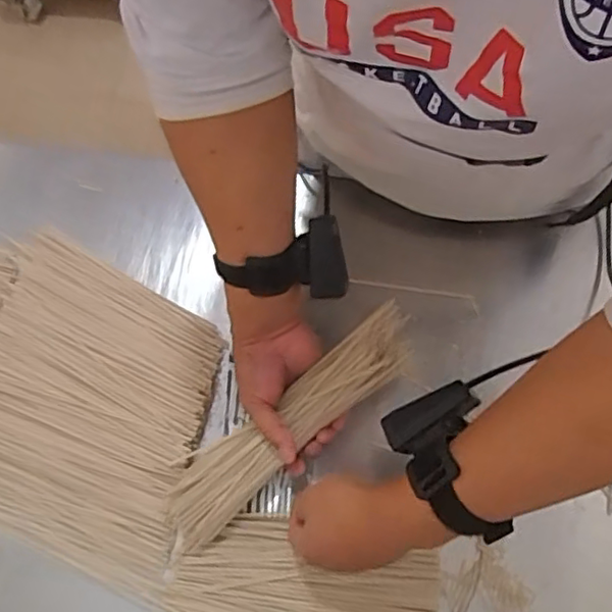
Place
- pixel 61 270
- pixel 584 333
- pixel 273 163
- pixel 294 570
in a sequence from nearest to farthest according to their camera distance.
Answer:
pixel 584 333 < pixel 273 163 < pixel 294 570 < pixel 61 270

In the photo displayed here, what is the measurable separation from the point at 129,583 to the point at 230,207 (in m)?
0.372

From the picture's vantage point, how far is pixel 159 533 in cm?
59.3

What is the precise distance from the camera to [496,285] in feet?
2.419

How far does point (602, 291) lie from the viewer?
0.684 m

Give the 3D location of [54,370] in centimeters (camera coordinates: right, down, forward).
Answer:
(-26.1, 6.7, 64.8)

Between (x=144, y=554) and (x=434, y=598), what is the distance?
0.274 metres

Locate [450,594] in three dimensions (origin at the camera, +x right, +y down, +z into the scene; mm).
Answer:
(135, 270, 584)

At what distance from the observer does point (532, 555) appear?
589 mm

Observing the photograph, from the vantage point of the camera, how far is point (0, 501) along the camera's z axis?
24.42 inches

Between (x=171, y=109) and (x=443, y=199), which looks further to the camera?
(x=443, y=199)

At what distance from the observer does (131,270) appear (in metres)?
0.701

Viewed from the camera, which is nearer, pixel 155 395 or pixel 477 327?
pixel 155 395

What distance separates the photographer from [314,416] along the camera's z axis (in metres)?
0.573

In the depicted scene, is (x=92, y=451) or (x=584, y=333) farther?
(x=92, y=451)

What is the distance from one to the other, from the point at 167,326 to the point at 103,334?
6.9 centimetres

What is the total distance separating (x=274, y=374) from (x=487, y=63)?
13.24 inches

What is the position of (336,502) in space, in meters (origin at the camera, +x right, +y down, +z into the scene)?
(0.022, 0.146, 0.464)

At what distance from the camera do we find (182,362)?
65.2 cm

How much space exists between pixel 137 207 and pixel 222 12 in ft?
1.253

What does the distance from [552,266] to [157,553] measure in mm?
523

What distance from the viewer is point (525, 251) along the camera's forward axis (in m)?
0.736

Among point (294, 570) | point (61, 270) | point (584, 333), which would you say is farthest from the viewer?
point (61, 270)
